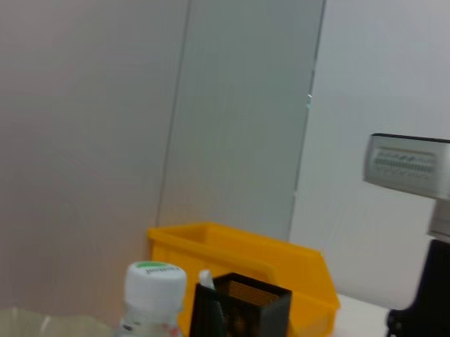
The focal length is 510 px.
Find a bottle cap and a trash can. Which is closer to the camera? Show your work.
Bottle cap: at (154, 286), depth ≈ 25.5 cm
Trash can: at (280, 258), depth ≈ 70.2 cm
Comparison: 25.5 < 70.2
Closer: bottle cap
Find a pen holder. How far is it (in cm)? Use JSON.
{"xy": [242, 308], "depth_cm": 46.9}
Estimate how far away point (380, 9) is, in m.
0.959
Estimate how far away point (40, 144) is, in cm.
52.0
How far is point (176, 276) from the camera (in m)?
0.266
